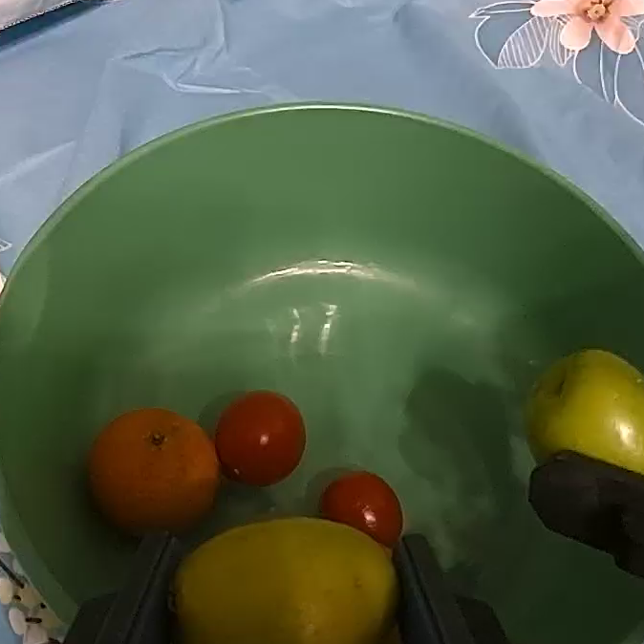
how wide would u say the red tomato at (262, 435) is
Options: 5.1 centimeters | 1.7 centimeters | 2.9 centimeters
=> 2.9 centimeters
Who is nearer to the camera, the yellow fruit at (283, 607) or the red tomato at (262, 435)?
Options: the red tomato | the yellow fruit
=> the yellow fruit
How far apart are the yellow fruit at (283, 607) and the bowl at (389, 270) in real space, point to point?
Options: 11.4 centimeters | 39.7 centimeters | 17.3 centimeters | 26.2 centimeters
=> 17.3 centimeters
